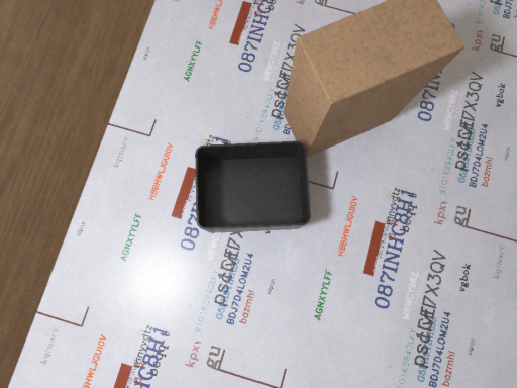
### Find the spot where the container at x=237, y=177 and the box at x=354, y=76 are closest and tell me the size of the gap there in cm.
0.6 cm.

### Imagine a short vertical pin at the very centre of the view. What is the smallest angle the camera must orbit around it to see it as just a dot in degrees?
10°.

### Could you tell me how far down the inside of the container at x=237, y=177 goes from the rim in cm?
5.0 cm.

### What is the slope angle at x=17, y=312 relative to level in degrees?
90°.

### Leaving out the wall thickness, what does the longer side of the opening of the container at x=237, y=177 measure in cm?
10.5 cm.

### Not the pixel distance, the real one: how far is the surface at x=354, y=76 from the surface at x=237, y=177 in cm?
18.1 cm.

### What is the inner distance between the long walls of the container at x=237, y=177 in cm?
8.0 cm.

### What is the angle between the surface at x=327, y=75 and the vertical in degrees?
90°.

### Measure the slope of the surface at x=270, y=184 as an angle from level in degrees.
0°.

